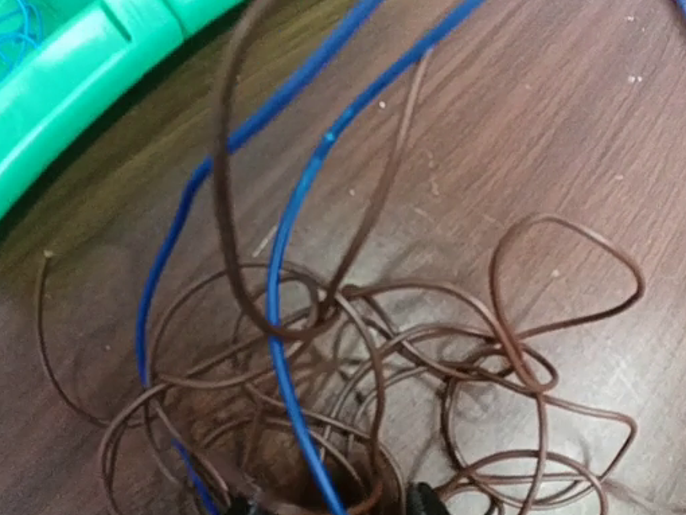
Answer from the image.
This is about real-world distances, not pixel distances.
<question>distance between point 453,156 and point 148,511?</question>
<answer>13.9 centimetres.</answer>
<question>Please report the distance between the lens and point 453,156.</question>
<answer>13.9 centimetres.</answer>
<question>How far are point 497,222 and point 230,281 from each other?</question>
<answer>8.0 centimetres.</answer>
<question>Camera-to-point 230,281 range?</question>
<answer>12.5 centimetres.</answer>
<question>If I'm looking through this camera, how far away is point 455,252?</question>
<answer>12.8 centimetres.</answer>
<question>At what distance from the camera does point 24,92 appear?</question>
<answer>10.2 centimetres.</answer>
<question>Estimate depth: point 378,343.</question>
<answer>11.9 centimetres.</answer>
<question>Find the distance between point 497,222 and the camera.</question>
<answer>13.1 centimetres.</answer>
